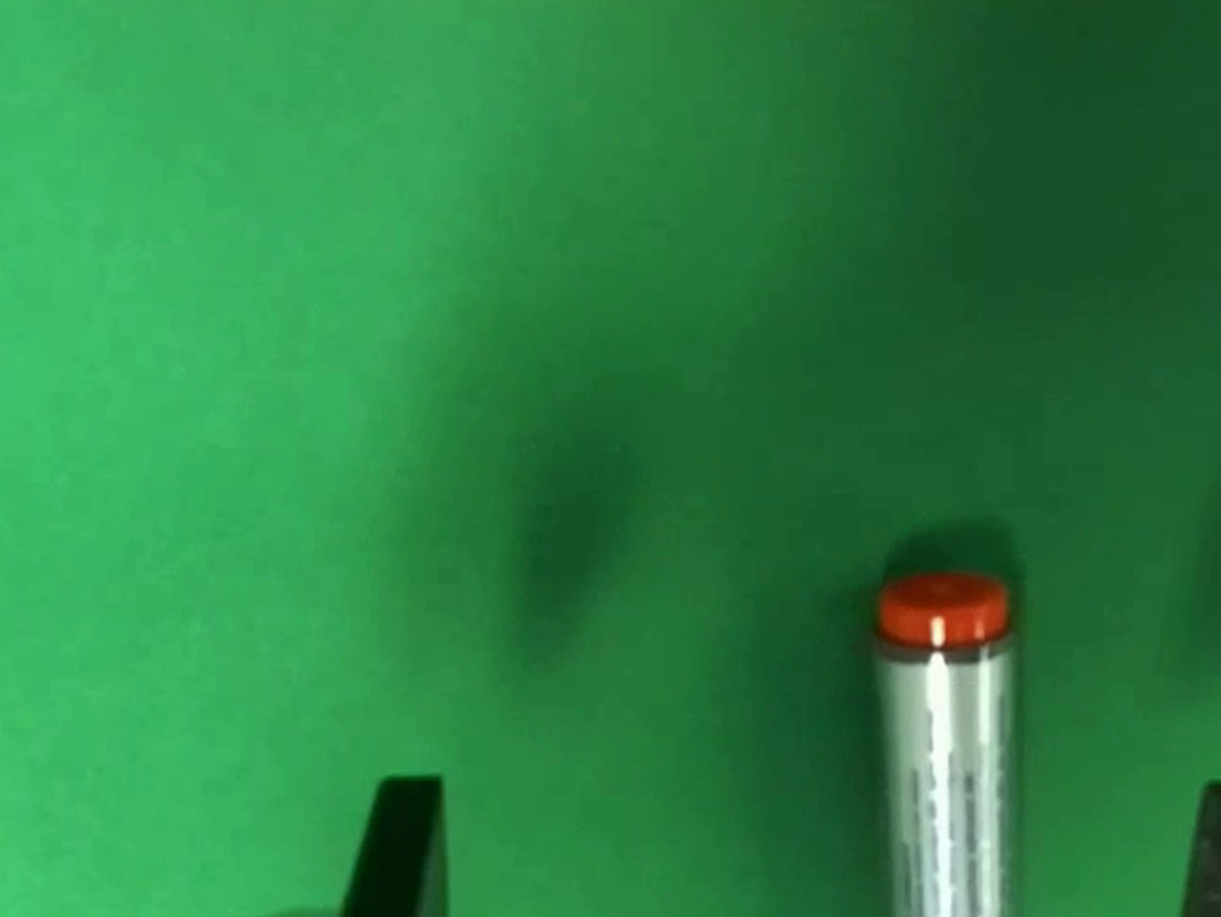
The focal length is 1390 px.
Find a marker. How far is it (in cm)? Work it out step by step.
Position in the image: (955, 870)
Edges: (891, 849), (1014, 849)
Size in pixels = 1014 - 891 = 123 px
Actual size: about 1.7 cm
Depth = focal length * actual size / size in pixels = 1390 * 1.7 / 123 = 19.2 cm
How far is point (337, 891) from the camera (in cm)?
21.7
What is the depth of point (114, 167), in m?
0.18
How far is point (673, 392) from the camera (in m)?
0.19
